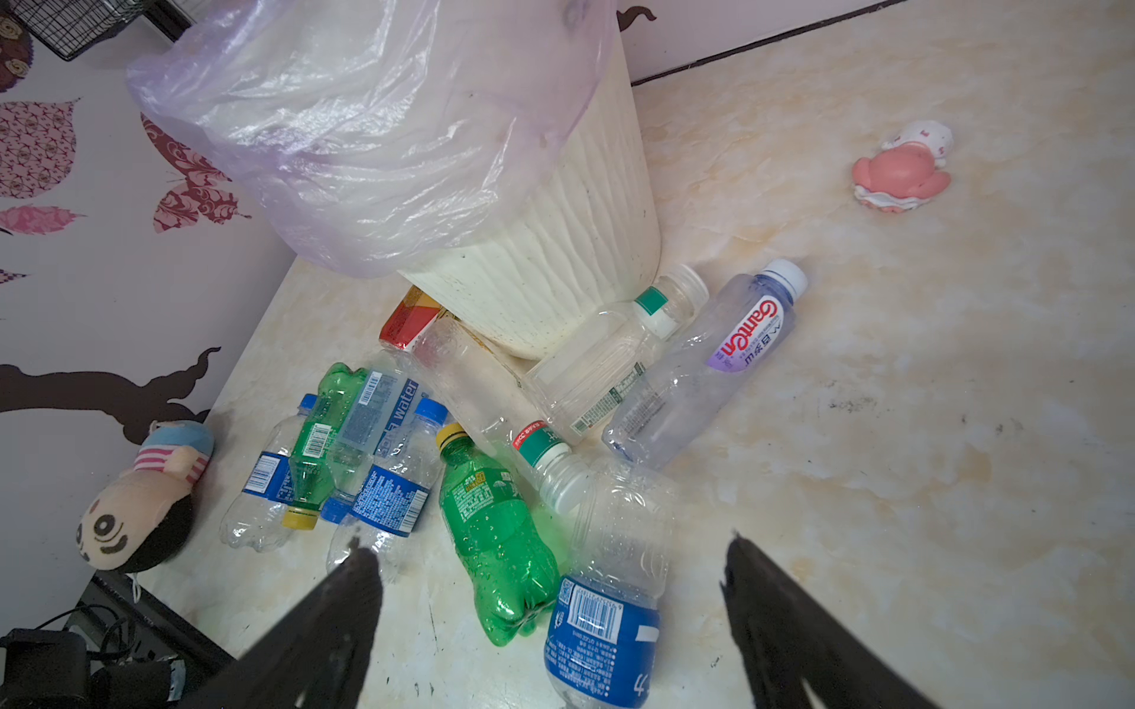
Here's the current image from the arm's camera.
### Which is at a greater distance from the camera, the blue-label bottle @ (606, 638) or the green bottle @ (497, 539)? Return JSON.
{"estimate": "green bottle"}

